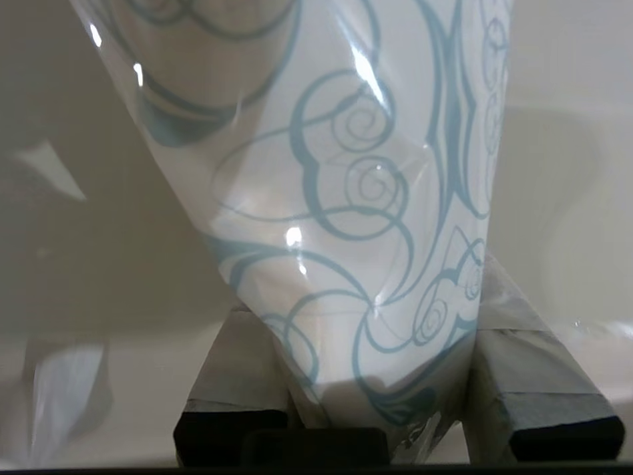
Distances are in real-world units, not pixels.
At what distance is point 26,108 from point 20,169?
48 mm

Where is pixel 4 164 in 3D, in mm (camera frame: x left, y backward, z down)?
(238, -334, -55)

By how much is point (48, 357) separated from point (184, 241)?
0.158 m

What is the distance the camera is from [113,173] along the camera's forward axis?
0.361 meters

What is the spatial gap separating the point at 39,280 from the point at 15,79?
0.529 feet

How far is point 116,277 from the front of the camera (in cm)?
38.9

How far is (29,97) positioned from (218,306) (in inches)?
9.10

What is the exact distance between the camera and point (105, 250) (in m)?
0.380

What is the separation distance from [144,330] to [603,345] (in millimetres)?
638

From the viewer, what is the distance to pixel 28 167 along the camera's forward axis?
33.9 centimetres

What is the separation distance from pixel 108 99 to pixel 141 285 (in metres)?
0.162

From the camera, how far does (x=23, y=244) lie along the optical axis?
1.175ft

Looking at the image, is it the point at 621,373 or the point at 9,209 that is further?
the point at 621,373

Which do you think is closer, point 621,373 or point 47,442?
point 47,442

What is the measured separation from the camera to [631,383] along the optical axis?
2.292ft

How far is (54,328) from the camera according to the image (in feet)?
1.259

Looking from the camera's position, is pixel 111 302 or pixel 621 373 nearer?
pixel 111 302

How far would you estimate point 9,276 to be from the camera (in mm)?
361

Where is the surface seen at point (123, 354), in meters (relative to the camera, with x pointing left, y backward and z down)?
(0.183, -0.411, 0.110)

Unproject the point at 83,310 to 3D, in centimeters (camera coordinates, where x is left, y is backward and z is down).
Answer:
(20.7, -38.8, 6.5)

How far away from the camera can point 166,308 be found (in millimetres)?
412
